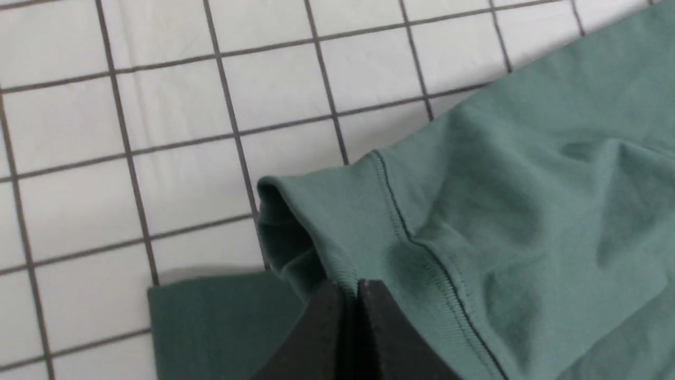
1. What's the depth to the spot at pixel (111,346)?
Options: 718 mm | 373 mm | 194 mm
194 mm
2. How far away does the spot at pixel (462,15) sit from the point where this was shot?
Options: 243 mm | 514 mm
243 mm
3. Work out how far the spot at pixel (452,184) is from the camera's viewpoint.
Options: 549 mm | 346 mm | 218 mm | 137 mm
218 mm
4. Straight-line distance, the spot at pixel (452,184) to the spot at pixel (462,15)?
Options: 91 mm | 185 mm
91 mm
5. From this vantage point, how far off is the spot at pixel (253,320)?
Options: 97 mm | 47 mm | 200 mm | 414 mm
200 mm
